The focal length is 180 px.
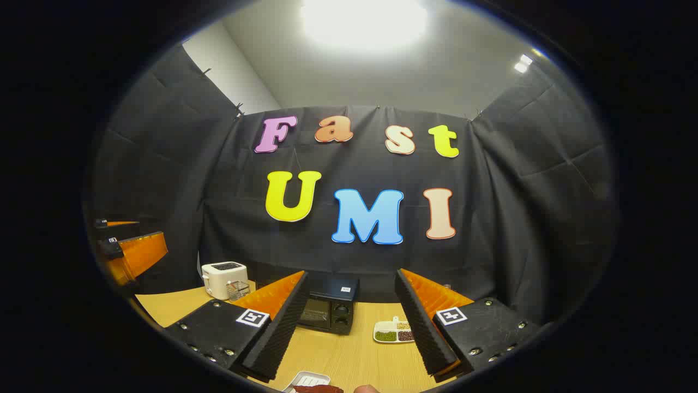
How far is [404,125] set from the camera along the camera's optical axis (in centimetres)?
106.5

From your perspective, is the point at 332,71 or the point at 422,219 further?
the point at 332,71

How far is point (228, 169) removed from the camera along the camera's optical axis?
3.018 ft

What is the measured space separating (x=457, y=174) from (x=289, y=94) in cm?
270.8

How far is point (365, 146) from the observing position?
0.997 m

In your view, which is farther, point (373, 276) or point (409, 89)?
point (409, 89)

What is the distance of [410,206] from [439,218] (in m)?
0.175

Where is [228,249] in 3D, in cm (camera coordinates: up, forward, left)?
(-31.7, 79.0, 69.4)

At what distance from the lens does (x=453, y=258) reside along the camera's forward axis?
750 mm

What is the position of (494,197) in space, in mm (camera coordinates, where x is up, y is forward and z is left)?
(18, 792, -855)

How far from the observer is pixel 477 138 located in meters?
0.989

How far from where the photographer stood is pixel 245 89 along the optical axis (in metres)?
1.558

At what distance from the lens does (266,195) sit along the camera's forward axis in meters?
0.893

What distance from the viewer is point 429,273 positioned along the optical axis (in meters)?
0.733

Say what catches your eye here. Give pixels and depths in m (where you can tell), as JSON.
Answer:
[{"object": "small clear container", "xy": [238, 291]}, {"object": "small white tray", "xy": [306, 379]}, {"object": "wooden table", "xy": [349, 357]}, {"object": "black electric oven", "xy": [330, 311], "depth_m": 0.411}, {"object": "white divided dish", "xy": [392, 332]}]

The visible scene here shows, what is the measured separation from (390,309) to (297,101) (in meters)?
3.129

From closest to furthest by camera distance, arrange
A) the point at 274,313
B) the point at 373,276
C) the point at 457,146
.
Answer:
the point at 274,313
the point at 373,276
the point at 457,146

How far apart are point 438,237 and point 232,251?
1.120 m
